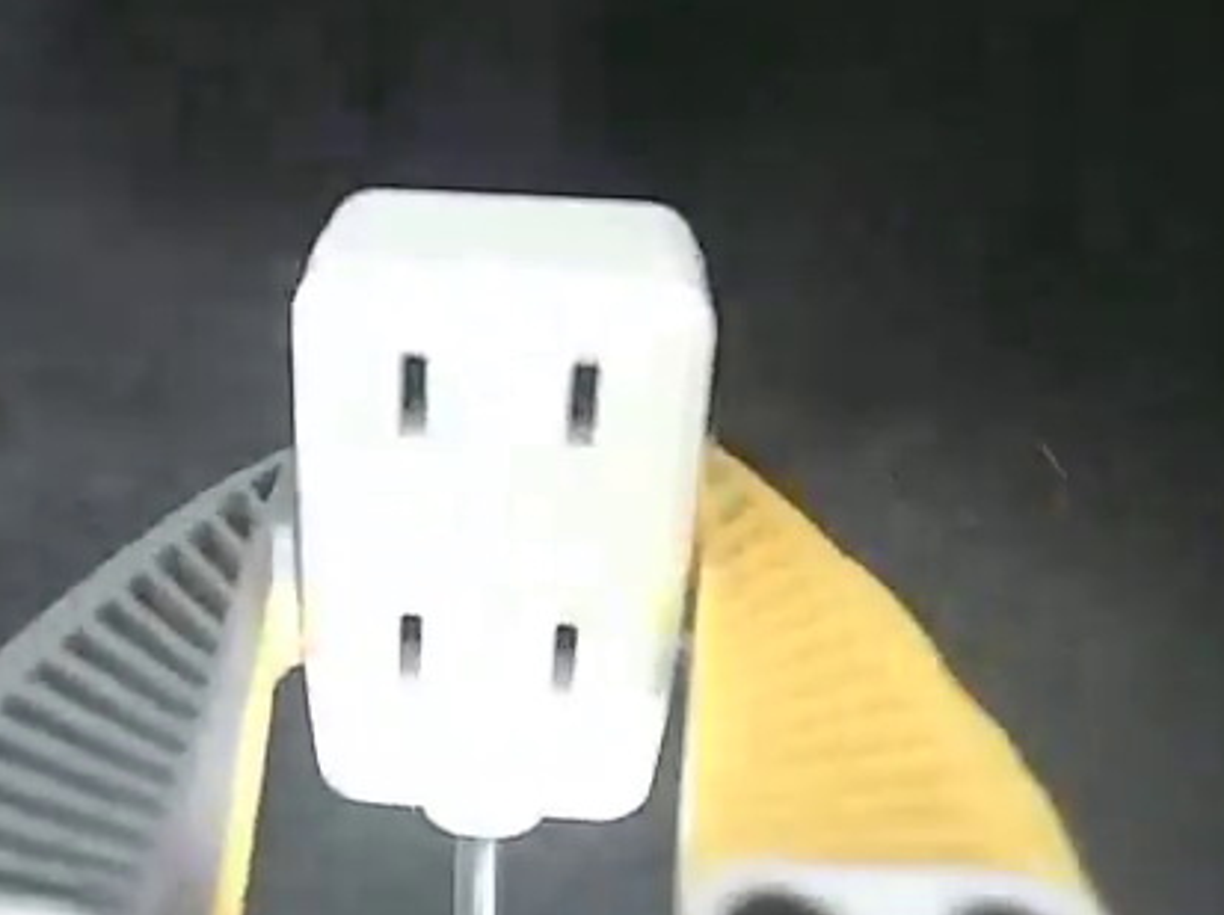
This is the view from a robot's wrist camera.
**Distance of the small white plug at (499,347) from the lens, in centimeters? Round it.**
It's about 10cm away.

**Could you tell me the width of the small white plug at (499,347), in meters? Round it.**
Around 0.03m, I'd say.

